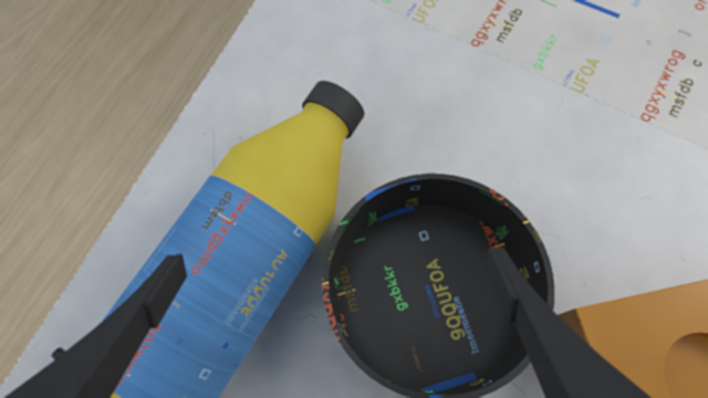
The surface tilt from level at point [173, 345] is 24°.
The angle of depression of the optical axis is 69°.
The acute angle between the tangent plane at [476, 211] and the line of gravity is 2°.
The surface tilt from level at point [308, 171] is 43°.
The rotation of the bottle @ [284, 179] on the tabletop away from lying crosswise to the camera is 59°.
